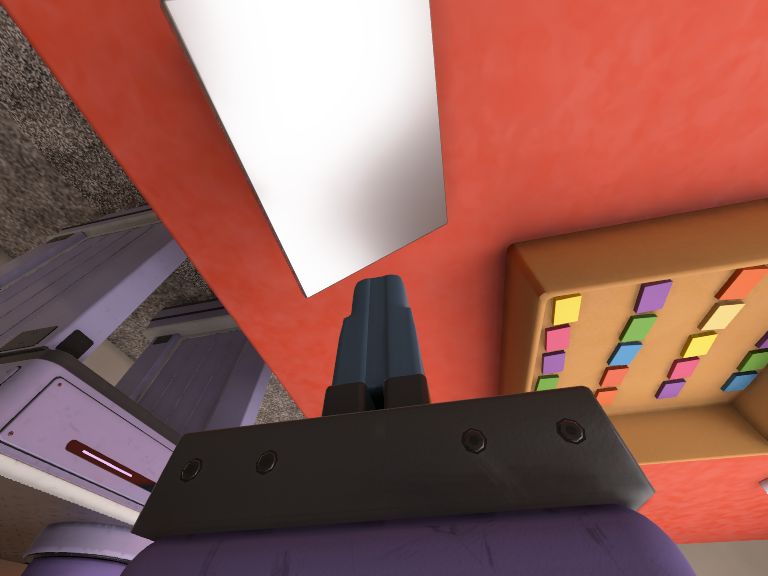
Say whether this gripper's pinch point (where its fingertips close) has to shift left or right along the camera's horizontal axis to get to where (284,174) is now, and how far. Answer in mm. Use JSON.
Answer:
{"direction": "left", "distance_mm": 79}

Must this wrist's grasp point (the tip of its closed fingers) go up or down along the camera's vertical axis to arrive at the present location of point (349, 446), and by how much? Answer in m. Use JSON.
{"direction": "down", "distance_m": 0.023}

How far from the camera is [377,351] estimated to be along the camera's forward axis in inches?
3.47

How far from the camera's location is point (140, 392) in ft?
3.533

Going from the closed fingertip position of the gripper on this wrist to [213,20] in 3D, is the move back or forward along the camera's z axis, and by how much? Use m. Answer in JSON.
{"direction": "forward", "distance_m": 0.040}

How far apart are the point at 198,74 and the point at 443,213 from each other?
24.7cm

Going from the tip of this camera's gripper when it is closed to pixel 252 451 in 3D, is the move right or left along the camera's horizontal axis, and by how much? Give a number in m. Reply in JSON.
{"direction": "left", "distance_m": 0.030}

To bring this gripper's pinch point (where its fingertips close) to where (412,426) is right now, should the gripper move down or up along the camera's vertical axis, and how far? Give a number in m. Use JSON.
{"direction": "down", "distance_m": 0.019}

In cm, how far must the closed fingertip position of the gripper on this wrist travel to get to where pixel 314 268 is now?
16.4

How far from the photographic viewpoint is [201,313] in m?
1.296

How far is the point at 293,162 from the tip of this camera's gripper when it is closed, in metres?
0.162

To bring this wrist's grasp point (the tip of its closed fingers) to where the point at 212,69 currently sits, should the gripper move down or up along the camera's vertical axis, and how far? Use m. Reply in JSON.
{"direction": "up", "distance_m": 0.145}

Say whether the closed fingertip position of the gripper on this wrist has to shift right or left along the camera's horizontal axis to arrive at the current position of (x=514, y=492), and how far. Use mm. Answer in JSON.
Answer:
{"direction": "right", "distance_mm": 21}

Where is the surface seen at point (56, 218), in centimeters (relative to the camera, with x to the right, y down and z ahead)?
(-131.9, -28.0, 116.5)

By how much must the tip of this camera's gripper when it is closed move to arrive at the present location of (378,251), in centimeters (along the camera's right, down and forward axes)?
(-0.7, -4.9, 17.9)

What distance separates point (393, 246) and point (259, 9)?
20.8 cm

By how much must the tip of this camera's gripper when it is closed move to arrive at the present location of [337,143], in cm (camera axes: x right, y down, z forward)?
(-4.0, -12.9, 10.8)

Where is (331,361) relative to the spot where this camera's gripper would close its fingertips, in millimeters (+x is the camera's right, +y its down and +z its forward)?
(-109, 141, 464)

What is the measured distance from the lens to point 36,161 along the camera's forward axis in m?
1.032

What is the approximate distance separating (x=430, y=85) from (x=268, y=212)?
0.184 meters
